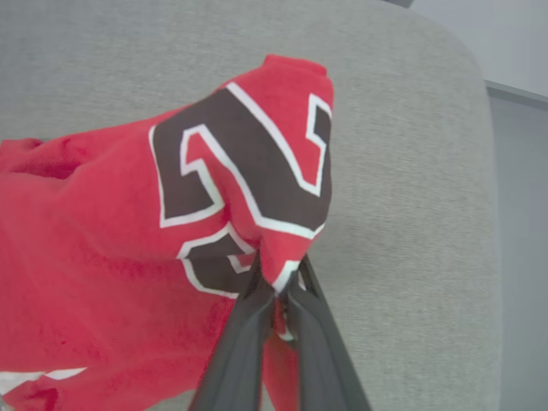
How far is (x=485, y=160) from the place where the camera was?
27.1 cm

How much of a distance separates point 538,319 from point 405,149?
0.611 meters

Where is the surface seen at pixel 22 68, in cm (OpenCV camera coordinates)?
(-20.1, -10.9, 21.7)

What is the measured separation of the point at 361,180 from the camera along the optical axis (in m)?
0.250

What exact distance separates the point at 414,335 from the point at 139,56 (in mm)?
325

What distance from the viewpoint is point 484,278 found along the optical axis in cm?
24.6

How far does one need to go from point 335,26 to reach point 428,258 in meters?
0.249

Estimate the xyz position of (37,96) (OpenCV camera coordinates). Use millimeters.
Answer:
(-183, -85, 213)

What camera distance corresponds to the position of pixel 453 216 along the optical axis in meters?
0.257

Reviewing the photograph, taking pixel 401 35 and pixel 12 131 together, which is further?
pixel 401 35

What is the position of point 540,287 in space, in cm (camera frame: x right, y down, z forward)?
(57.6, 17.7, 59.5)

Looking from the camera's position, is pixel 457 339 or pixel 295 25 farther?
pixel 295 25

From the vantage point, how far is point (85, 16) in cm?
24.4

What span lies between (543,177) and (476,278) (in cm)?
62.1

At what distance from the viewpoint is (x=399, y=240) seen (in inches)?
9.53

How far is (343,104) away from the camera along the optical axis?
0.878ft

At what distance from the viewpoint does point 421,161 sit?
0.266 metres

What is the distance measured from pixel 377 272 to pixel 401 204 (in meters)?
0.066

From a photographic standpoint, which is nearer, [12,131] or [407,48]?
[12,131]

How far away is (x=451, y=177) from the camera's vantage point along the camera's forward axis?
10.39 inches

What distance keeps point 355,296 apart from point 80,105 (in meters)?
0.262
